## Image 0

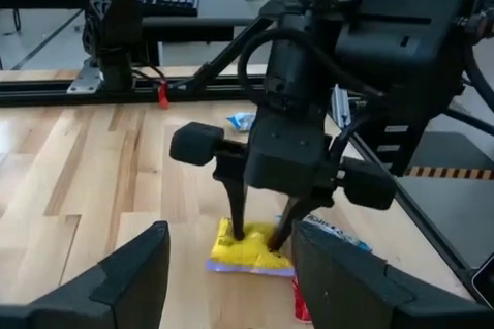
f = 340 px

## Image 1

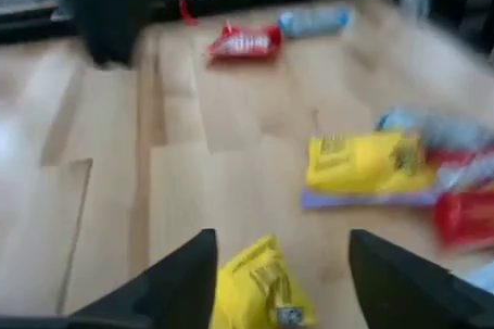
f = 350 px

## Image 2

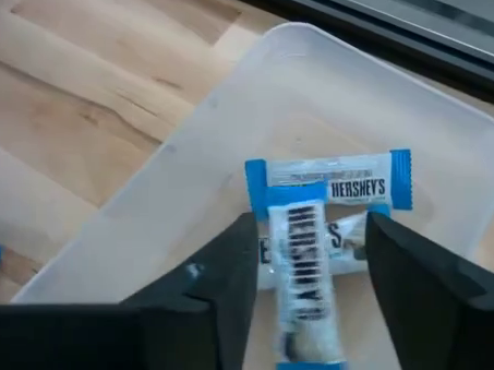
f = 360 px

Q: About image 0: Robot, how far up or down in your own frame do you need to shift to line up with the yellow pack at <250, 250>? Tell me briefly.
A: Target offset 11.4 cm down.
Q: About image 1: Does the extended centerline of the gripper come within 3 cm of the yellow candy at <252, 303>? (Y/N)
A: N.
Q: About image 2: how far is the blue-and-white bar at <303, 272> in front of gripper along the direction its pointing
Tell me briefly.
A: Estimated 4.4 cm.
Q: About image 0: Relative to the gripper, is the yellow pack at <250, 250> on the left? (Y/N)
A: N.
